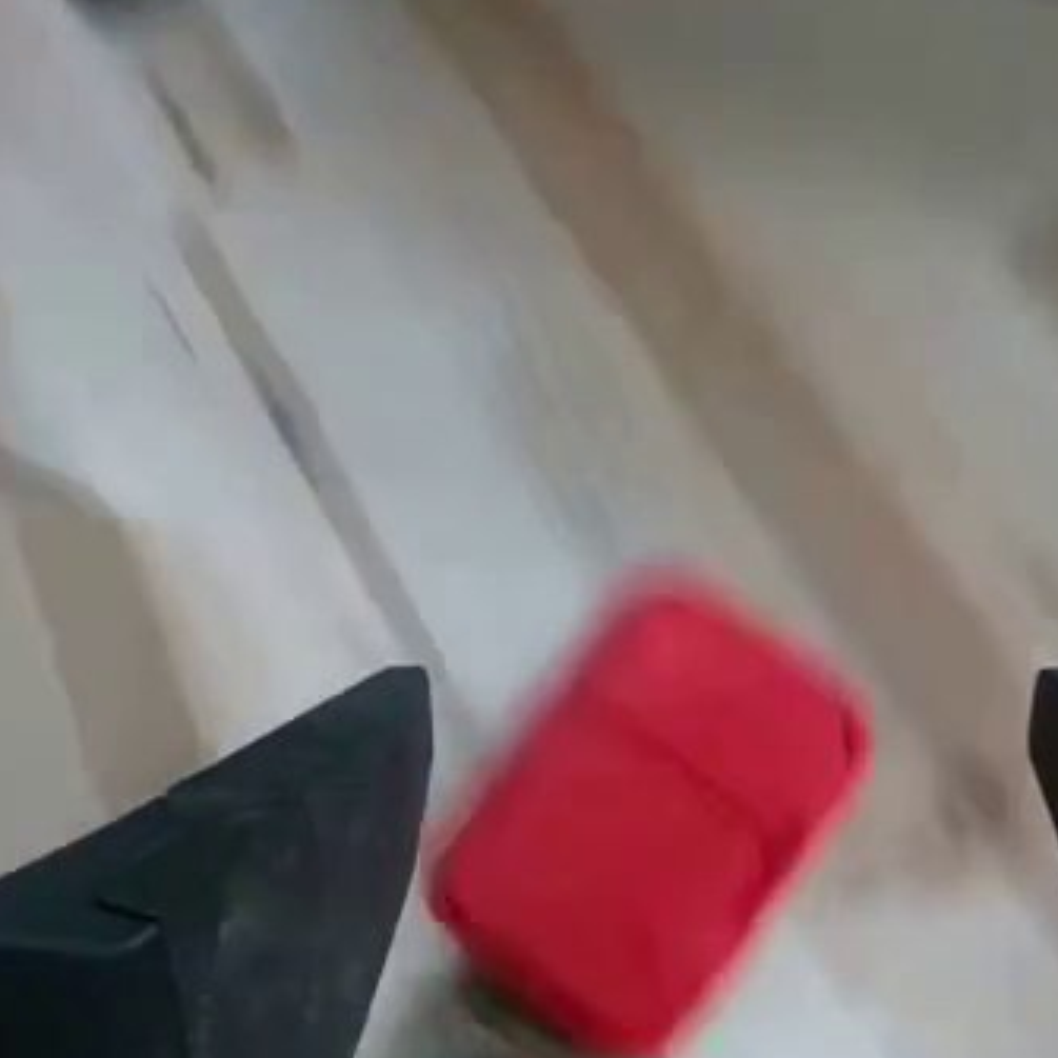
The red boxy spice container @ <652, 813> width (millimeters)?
44 mm
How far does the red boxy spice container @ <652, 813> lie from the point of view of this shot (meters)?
0.153 m
